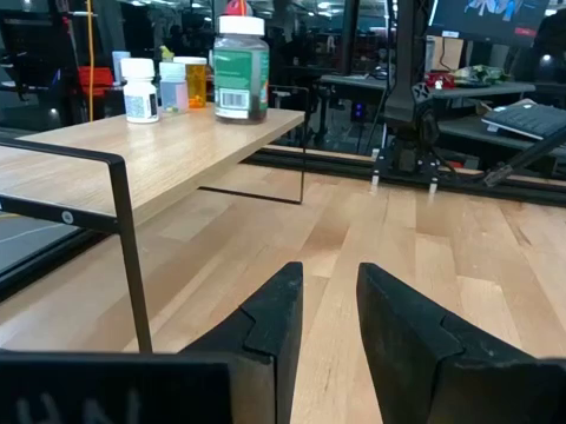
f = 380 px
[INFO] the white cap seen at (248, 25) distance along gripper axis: 41.8 centimetres.
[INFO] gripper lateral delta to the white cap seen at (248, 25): Left by 7.1 centimetres.
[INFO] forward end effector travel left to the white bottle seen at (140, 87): 37.0 centimetres.
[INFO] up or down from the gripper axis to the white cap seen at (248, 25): Up.
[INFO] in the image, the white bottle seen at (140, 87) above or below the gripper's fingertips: Above.
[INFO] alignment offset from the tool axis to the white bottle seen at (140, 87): Left by 19.4 centimetres / up by 4.4 centimetres.
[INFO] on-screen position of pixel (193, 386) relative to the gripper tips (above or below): Below.
